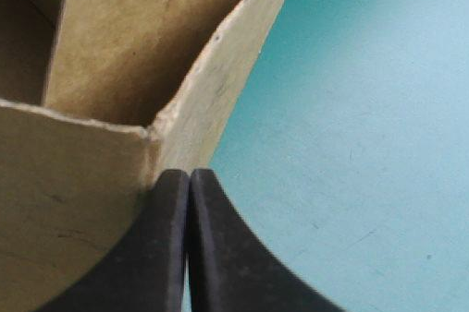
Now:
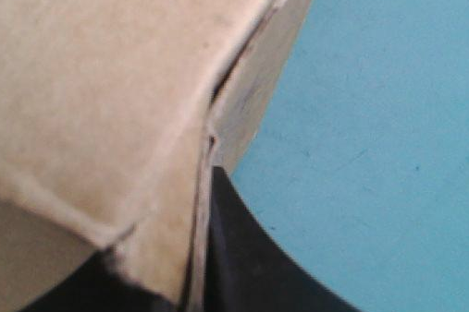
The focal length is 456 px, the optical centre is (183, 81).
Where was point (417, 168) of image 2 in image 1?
[429, 256]
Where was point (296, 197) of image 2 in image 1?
[306, 272]
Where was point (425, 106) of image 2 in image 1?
[429, 195]
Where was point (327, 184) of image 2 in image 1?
[339, 261]
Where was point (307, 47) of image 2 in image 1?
[311, 122]
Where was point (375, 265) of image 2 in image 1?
out of view
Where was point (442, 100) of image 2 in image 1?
[443, 191]
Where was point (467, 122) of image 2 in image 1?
out of view
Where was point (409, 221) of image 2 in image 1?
out of view
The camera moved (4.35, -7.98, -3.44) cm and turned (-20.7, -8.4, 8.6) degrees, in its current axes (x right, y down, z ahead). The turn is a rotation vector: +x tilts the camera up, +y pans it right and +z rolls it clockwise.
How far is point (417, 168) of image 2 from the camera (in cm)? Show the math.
Same point in image 1: (429, 256)
Lens distortion: small
With the camera's turn undone = (429, 256) rotated by (20.7, 8.4, -8.6) degrees = (518, 47)
Shift in y = 47 - 168 = -121 px
Pixels from centre = 47 - 81 = -34 px
Depth = (focal length * move down - pixels from centre * move ahead) / shift = (456 * (-7.98) - (-34) * (-3.44)) / (-121) = (-3638.88 - 116.96) / (-121) = -3755.84 / (-121) = 31.0 cm
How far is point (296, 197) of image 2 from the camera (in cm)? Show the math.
Same point in image 1: (306, 272)
Lens distortion: small
With the camera's turn undone = (306, 272) rotated by (20.7, 8.4, -8.6) degrees = (384, 78)
Shift in y = 78 - 197 = -119 px
Pixels from centre = 78 - 81 = -3 px
Depth = (focal length * move down - pixels from centre * move ahead) / shift = (456 * (-7.98) - (-3) * (-3.44)) / (-119) = (-3638.88 - 10.32) / (-119) = -3649.2 / (-119) = 30.7 cm
